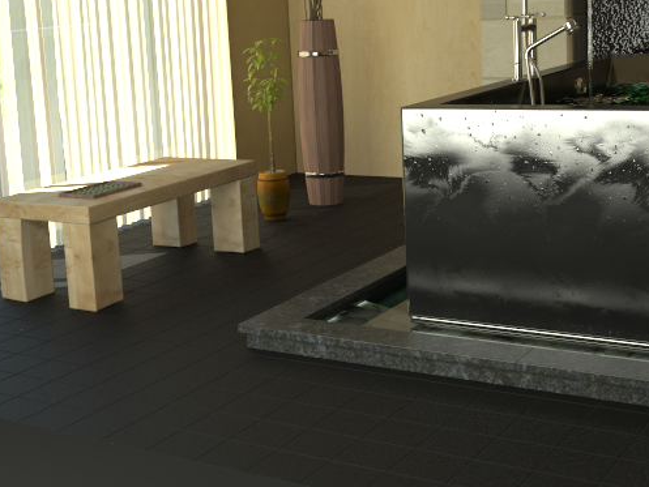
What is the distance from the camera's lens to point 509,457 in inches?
113

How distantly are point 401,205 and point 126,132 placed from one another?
57.9 inches

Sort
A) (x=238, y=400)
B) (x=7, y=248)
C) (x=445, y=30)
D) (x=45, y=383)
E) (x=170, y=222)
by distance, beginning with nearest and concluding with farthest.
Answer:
(x=238, y=400)
(x=45, y=383)
(x=7, y=248)
(x=170, y=222)
(x=445, y=30)

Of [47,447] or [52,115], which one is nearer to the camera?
[47,447]

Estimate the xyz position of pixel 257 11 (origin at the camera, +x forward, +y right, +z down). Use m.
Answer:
(6.77, -0.39, -1.37)

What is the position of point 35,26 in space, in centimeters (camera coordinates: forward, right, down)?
(519, -132, -99)

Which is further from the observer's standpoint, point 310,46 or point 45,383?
point 310,46

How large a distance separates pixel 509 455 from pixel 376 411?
446 mm

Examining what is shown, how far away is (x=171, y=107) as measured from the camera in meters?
6.09

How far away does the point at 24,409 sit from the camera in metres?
3.34

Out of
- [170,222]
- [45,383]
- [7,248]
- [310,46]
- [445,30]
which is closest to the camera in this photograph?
[45,383]

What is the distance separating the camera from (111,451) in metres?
3.02

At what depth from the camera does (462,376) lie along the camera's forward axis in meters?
3.43

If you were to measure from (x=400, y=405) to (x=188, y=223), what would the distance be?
2.33 metres

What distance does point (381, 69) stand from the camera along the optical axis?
681 centimetres

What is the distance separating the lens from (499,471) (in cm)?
280

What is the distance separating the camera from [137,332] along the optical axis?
404cm

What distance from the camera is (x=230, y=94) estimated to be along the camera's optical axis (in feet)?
21.4

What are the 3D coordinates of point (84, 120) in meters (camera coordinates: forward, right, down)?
(5.52, -1.16, -0.59)

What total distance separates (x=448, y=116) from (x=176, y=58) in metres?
2.71

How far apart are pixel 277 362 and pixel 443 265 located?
2.08 ft

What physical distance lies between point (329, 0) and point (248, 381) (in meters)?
3.89

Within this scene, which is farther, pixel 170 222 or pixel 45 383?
pixel 170 222
